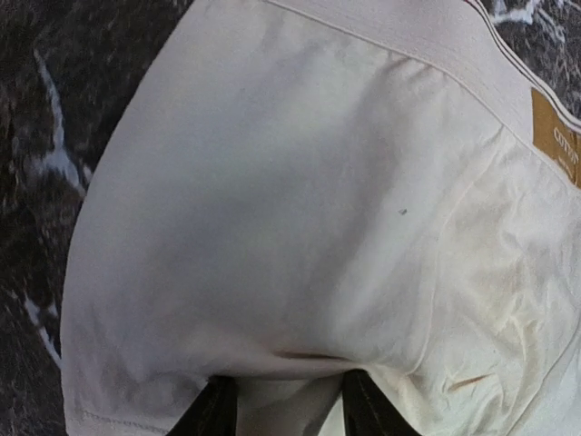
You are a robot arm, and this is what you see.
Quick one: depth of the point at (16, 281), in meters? It's 0.086 meters away.
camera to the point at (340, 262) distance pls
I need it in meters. 0.096 meters.
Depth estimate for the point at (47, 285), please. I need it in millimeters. That's 87 millimeters.
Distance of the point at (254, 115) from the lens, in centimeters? The depth is 8.6 centimeters.
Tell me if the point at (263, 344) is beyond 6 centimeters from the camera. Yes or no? yes
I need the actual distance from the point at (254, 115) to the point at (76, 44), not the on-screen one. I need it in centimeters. About 7.0 centimeters, straight-line.
